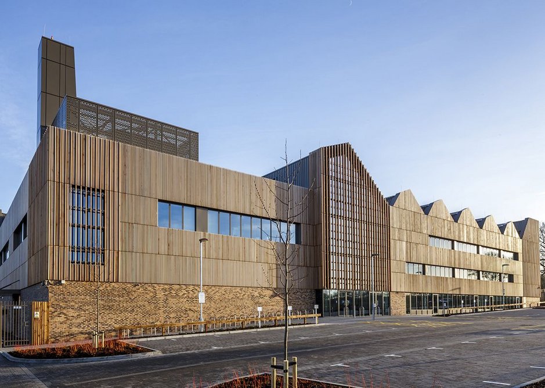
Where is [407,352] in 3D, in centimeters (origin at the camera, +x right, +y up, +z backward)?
(529, -621, -2050)

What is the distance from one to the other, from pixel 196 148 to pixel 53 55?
19196mm

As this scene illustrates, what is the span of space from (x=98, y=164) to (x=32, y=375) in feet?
61.4

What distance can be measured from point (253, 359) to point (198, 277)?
62.7 feet

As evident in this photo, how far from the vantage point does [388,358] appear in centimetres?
1903

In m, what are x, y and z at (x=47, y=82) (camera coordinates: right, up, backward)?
(-20.46, 10.18, -47.75)

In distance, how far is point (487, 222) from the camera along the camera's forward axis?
74938 mm

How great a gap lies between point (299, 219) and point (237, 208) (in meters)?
7.28

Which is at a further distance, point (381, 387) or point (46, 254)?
point (46, 254)

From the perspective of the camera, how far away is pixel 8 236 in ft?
158

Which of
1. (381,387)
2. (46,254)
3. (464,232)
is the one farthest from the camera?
(464,232)

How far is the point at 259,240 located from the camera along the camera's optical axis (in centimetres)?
4253

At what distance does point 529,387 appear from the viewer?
12.4 metres

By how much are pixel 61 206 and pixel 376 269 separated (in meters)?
32.4

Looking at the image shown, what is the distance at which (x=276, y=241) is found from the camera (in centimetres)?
4453

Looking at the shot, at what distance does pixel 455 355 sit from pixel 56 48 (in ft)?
146

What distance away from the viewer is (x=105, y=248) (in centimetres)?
3294

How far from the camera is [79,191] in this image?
32469mm

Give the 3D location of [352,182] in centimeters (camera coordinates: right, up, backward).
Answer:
(773, 116, -5097)

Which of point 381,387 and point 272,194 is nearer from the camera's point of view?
point 381,387

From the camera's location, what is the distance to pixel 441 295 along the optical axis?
62.6m

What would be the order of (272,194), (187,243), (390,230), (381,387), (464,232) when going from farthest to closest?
(464,232)
(390,230)
(272,194)
(187,243)
(381,387)

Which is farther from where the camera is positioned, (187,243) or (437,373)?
(187,243)
